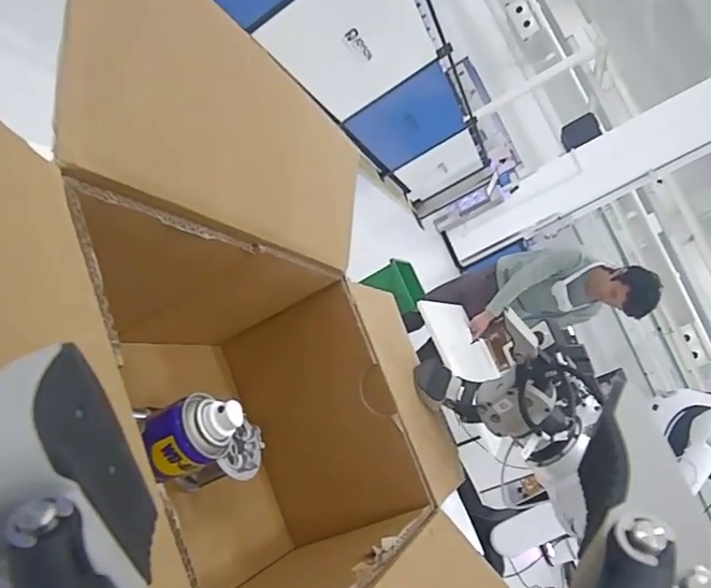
Can you see whether pixel (473, 138) or the can near (191, 440) is farther from the camera? Answer in a sentence.
=> Of pixel (473, 138) and the can near (191, 440), the one sitting further away is pixel (473, 138).
What's the depth to pixel (638, 213)? Answer in a sentence.
=> The camera's distance to pixel (638, 213) comes out to 6.78m.
What's the length of the vector from the can near (191, 440) to pixel (199, 26)? Answer in a sentence.
=> As the crow flies, the can near (191, 440) to pixel (199, 26) is 0.24m.
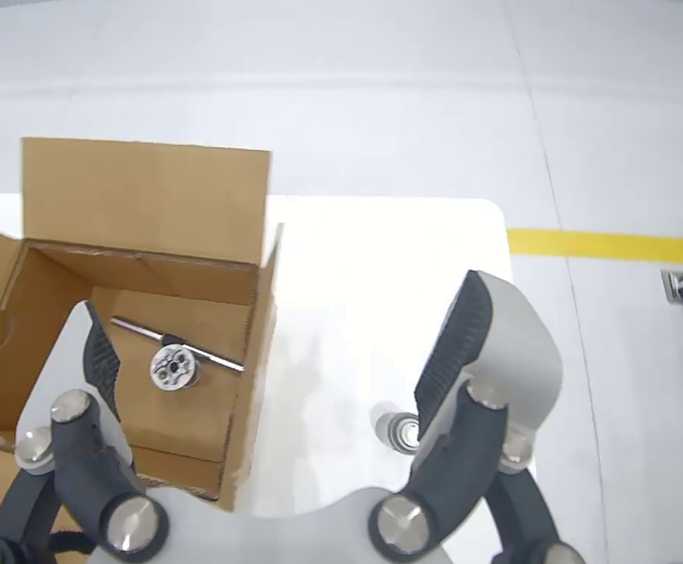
Can you see whether pixel (317, 118) or pixel (383, 479) is farther from the camera? Answer in a sentence.
=> Of pixel (317, 118) and pixel (383, 479), the one sitting further away is pixel (317, 118).
What's the depth to the can near (399, 430)? Answer in a sentence.
=> The camera's distance to the can near (399, 430) comes out to 0.44m.
What's the length of the vector from the can near (399, 430) to pixel (317, 118)? Answer in a sentence.
=> As the crow flies, the can near (399, 430) to pixel (317, 118) is 1.32m.
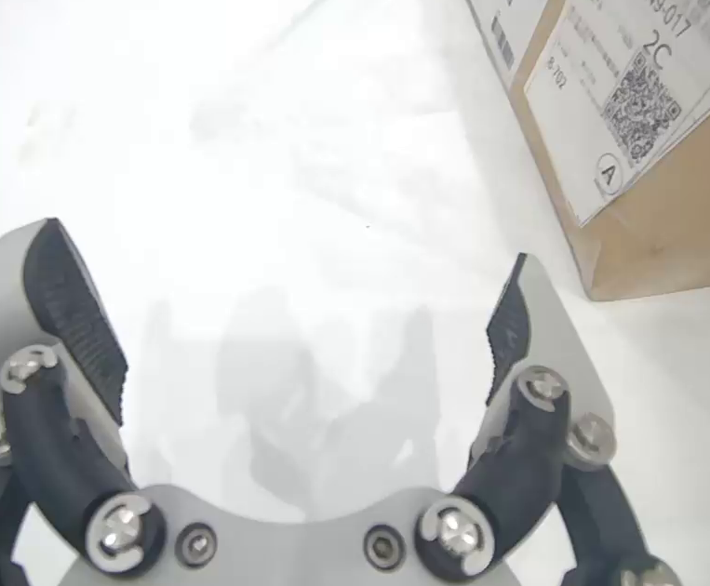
Can you see whether the bare white table near (241, 69) or pixel (596, 333) is farther from the camera? Answer in a sentence.
=> Of the bare white table near (241, 69) and pixel (596, 333), the one sitting further away is the bare white table near (241, 69).
What's the depth to the cardboard box near (708, 132)? Answer in a sentence.
=> The camera's distance to the cardboard box near (708, 132) comes out to 0.12m.
What's the length of the vector from the bare white table near (241, 69) to pixel (133, 285)? Answer in a sentence.
=> As the crow flies, the bare white table near (241, 69) to pixel (133, 285) is 0.14m.
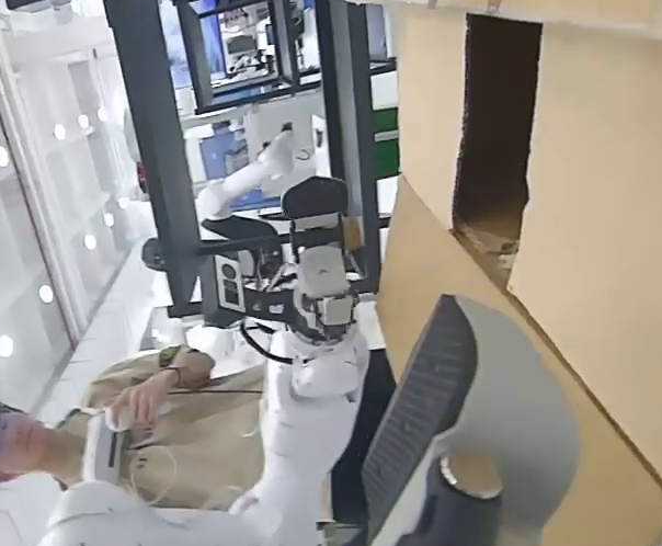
Can you see whether pixel (531, 400) or the box wall near (642, 195) is farther from the camera? Answer in a sentence.
=> Of pixel (531, 400) and the box wall near (642, 195), the one sitting further away is the box wall near (642, 195).
What's the depth to pixel (515, 302)? Answer in a sentence.
=> The camera's distance to pixel (515, 302) comes out to 0.23m.
What's the length of the vector from pixel (269, 297) to the box wall near (642, 195)? Answer in a sentence.
=> As the crow flies, pixel (269, 297) to the box wall near (642, 195) is 0.40m.
